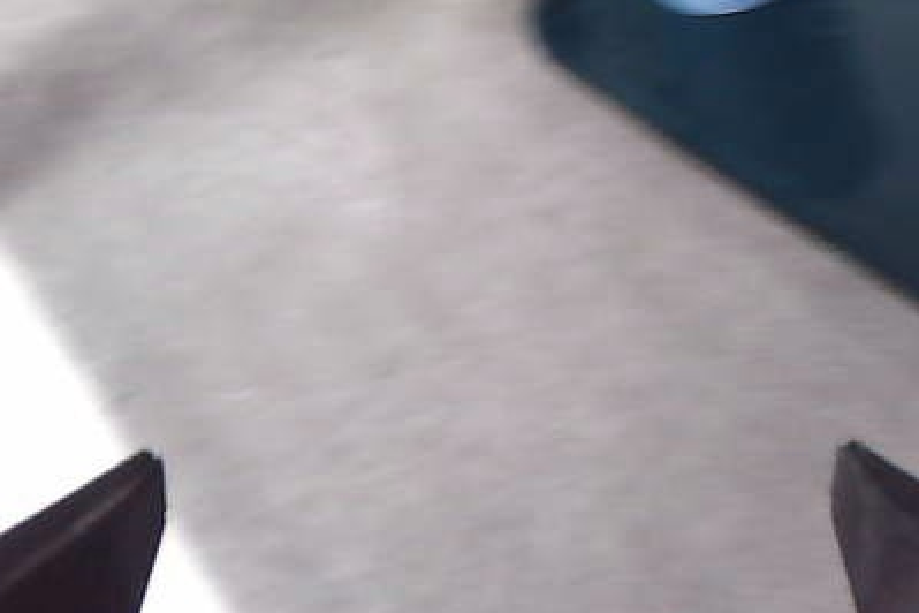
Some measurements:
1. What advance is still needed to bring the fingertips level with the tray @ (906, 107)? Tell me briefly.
The tray @ (906, 107): 8 in.
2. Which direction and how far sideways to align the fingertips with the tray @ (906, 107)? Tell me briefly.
5 in right, approximately.
